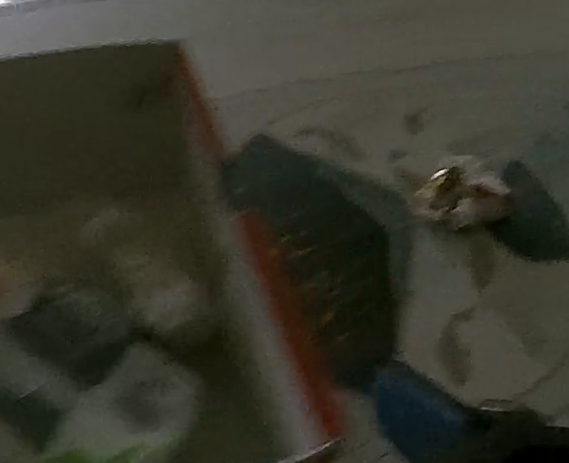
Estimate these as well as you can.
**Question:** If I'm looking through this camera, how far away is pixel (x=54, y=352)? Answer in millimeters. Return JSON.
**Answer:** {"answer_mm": 221}

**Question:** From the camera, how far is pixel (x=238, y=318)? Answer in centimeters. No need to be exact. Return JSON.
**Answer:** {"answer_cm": 28}

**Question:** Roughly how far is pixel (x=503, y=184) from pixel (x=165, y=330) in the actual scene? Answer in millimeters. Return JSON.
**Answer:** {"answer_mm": 282}

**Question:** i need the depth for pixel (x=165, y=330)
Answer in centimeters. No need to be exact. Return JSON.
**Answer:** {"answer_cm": 26}

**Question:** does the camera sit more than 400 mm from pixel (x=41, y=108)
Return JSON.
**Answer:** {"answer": false}

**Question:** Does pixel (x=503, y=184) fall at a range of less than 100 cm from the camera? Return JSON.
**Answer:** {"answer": true}

